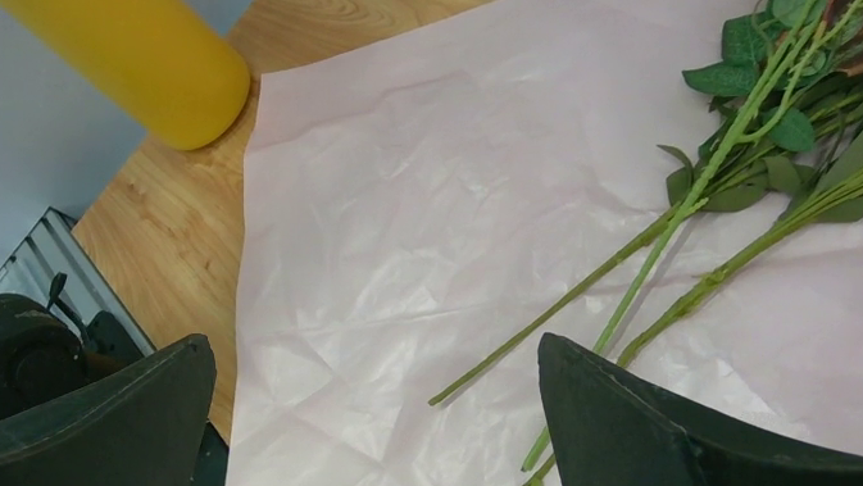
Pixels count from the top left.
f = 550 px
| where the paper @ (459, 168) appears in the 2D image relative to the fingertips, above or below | above |
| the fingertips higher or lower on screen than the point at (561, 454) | higher |
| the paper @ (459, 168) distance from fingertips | 29.7 cm |
